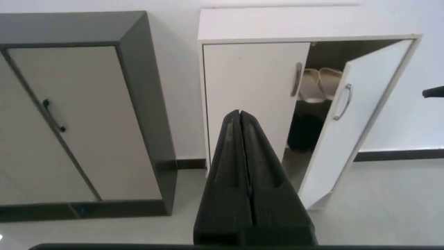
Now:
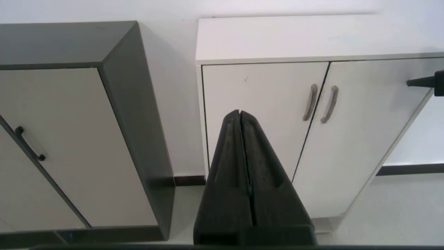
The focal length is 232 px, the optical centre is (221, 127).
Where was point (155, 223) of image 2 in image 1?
[160, 197]
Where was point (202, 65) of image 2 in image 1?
[203, 44]
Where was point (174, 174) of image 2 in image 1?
[177, 157]
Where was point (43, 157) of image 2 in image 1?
[63, 129]
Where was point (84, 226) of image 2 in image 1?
[95, 199]
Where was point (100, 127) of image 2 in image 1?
[114, 100]
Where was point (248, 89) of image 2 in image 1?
[242, 66]
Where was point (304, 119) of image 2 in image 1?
[291, 95]
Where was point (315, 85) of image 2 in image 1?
[299, 63]
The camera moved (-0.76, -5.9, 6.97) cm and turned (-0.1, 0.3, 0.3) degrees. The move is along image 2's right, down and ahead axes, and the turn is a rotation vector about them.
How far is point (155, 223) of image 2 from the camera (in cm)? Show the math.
Match in image 1: (160, 197)
Lens distortion: small
With the camera's turn undone = (160, 197) rotated by (0.1, -0.3, -0.3) degrees = (159, 197)
Disparity in y = 197 - 223 = -26 px
Pixels from centre = 197 - 127 = 70 px
Depth = (focal length * move down - pixels from centre * move ahead) / disparity = (232 * (-5.9) - 70 * 6.97) / (-26) = (-1368.8 - 487.9) / (-26) = -1856.7 / (-26) = 71.4 cm
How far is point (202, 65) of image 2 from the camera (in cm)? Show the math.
Match in image 1: (203, 44)
Lens distortion: small
With the camera's turn undone = (203, 44) rotated by (0.1, -0.3, -0.3) degrees = (201, 44)
Disparity in y = 44 - 65 = -21 px
Pixels from centre = 44 - 127 = -83 px
Depth = (focal length * move down - pixels from centre * move ahead) / disparity = (232 * (-5.9) - (-83) * 6.97) / (-21) = (-1368.8 - (-578.51)) / (-21) = -790.29 / (-21) = 37.6 cm
